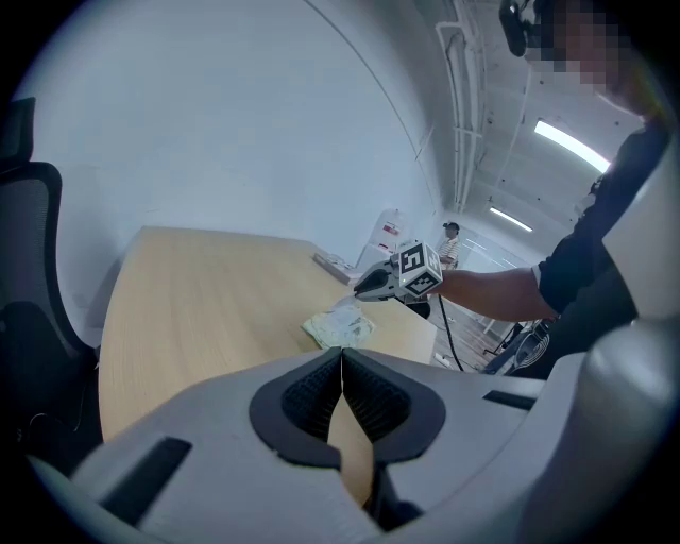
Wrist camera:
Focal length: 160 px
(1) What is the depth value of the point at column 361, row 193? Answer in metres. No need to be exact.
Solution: 1.4 meters
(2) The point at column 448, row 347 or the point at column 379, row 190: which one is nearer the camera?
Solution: The point at column 379, row 190
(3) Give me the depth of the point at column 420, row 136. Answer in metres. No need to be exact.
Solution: 1.6 meters
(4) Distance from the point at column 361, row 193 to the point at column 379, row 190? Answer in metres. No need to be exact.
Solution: 0.3 meters
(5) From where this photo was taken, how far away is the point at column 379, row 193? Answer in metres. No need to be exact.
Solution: 1.6 meters
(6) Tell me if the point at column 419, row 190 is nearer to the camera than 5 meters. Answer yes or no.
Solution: Yes
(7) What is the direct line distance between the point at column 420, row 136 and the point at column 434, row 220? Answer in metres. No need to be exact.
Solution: 2.8 meters
